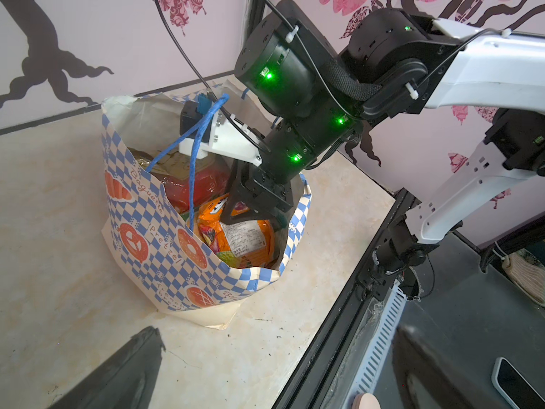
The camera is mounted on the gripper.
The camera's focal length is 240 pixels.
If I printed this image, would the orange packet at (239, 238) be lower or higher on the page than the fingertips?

higher

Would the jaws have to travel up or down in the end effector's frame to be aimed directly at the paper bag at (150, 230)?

down

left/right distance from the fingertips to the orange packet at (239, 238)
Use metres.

left by 0.042m

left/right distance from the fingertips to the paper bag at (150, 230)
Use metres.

left by 0.134m

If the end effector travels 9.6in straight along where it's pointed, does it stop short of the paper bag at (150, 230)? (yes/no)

no

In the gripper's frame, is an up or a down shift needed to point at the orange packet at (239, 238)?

down

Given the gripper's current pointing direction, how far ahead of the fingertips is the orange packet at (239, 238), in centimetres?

20.3cm

